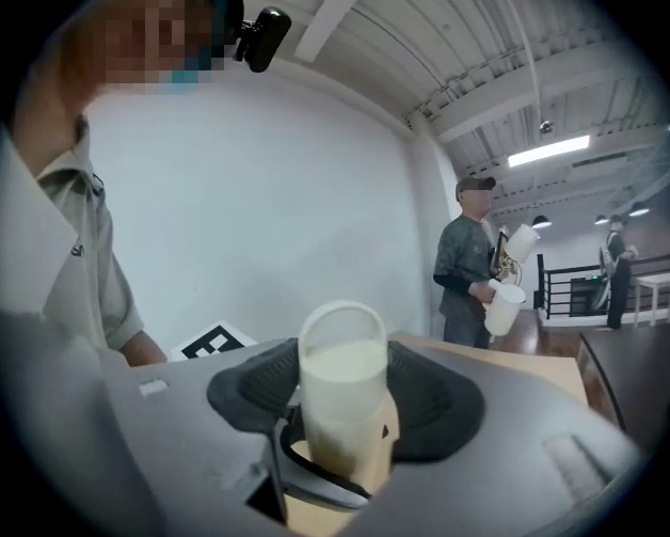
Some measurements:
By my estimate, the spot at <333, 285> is 78 cm from the camera.
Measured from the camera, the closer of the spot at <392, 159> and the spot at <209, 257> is the spot at <209, 257>.
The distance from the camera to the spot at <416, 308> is 113 cm.
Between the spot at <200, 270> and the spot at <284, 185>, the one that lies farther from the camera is the spot at <284, 185>.
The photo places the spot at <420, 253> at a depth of 120 cm.
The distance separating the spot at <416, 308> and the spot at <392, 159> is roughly 121 cm.
